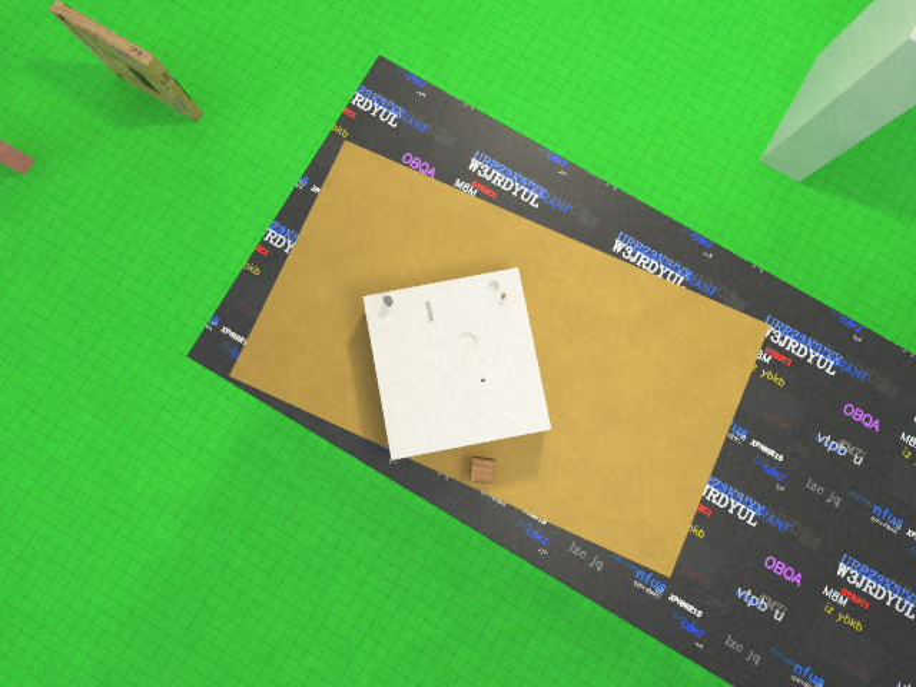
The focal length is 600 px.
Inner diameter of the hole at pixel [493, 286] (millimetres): 14
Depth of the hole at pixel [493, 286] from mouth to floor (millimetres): 7
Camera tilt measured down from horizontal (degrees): 84
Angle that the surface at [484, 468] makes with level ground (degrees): 1
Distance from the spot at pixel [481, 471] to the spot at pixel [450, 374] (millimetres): 136
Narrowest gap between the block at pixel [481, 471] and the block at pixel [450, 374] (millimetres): 18
